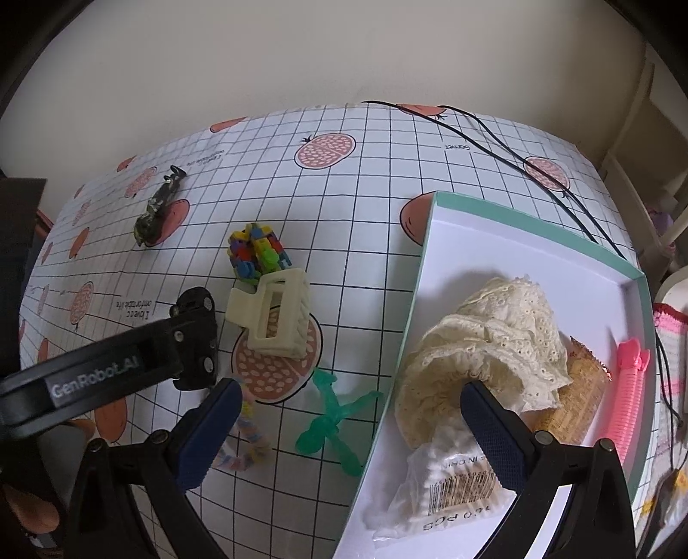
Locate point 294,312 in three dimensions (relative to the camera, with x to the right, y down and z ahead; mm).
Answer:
(-31, 5, 150)

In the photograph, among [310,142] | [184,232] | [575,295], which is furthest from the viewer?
[310,142]

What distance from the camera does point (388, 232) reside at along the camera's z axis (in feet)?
0.656

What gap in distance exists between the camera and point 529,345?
112mm

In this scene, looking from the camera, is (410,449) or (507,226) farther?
(507,226)

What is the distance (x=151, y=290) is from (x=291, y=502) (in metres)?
0.225

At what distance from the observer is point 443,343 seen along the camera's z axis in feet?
0.407

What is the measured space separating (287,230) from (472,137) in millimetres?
243

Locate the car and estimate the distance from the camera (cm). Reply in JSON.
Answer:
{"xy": [196, 301], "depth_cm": 16.8}

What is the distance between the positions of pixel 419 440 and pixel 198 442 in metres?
0.113

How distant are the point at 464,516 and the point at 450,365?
0.280 feet

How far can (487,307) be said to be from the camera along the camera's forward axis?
0.134 meters

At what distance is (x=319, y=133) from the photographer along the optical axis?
0.266m

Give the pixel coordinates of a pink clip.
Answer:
(628, 391)

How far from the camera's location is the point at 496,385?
10.9 centimetres

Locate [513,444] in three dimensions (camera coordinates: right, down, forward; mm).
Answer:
(50, 43, 61)

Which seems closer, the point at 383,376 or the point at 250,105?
the point at 383,376

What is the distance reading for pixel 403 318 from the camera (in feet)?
0.567

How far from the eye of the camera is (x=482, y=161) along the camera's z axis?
22.6 centimetres
